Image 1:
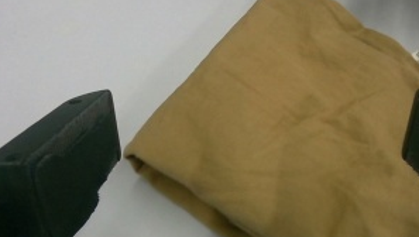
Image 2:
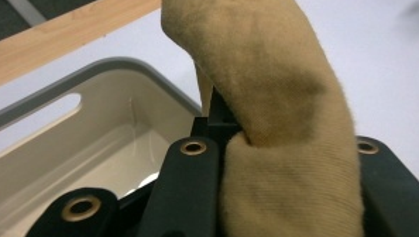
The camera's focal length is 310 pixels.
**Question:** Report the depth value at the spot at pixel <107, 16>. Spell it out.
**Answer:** Forty-eight centimetres

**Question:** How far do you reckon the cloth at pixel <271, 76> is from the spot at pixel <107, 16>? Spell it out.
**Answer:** Forty-six centimetres

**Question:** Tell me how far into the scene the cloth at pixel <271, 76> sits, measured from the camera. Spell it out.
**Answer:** Eight centimetres

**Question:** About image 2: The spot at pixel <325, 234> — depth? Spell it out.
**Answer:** Six centimetres

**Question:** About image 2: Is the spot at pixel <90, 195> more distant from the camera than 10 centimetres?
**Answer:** No

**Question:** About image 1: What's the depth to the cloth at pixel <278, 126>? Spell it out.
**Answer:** Eighteen centimetres

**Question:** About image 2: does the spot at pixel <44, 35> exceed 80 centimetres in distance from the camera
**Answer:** No

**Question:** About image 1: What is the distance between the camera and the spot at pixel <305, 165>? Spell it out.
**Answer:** Seventeen centimetres

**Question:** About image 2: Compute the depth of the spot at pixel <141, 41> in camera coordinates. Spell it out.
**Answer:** Forty-two centimetres

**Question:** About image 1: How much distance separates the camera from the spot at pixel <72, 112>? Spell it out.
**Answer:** Eight centimetres

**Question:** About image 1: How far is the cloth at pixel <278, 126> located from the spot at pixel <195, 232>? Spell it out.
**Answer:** Seven centimetres

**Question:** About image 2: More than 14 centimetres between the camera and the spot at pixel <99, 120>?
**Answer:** Yes

